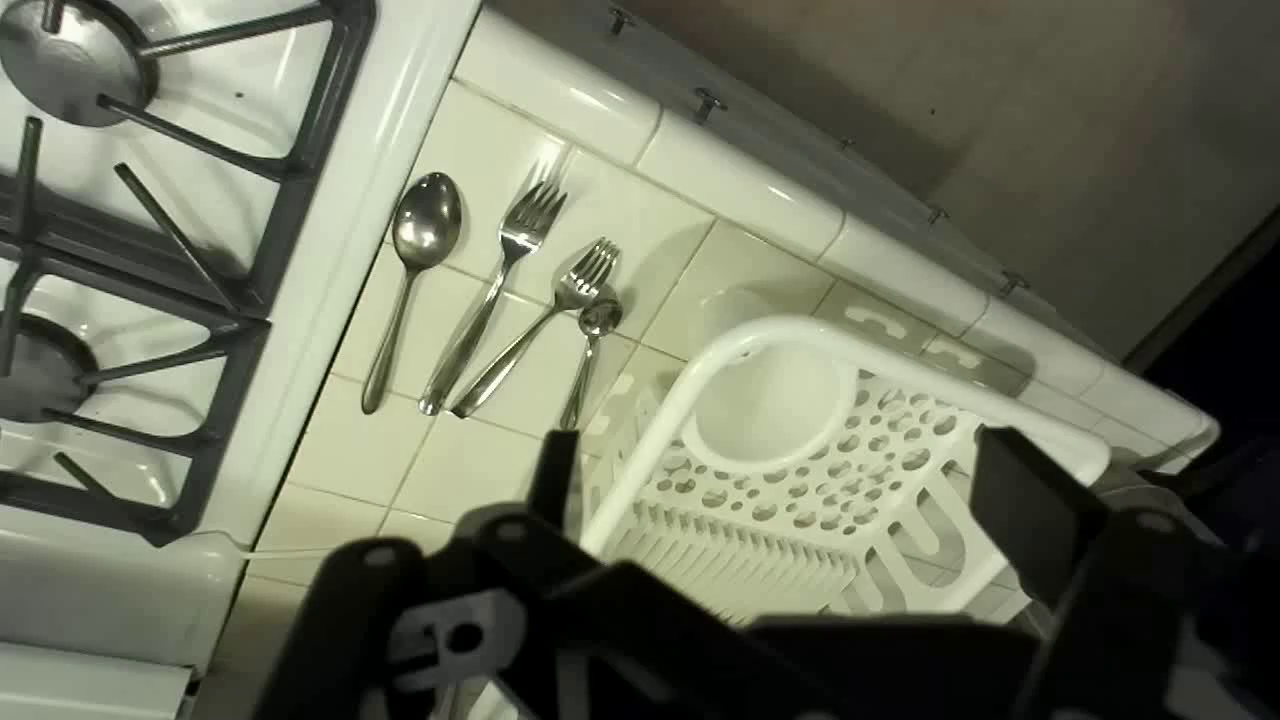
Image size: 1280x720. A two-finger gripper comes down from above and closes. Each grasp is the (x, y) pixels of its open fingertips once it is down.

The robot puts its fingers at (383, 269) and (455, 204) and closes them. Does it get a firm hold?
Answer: No

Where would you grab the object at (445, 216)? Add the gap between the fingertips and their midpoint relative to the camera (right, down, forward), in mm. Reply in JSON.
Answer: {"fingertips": [[376, 211], [460, 259]], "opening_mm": 60, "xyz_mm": [-145, -83, 475]}

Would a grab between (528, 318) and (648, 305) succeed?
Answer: Yes

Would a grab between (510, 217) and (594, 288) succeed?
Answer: No

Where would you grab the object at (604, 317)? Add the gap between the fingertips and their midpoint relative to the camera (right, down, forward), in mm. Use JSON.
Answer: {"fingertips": [[552, 261], [633, 324]], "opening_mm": 77, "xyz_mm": [-35, -50, 517]}

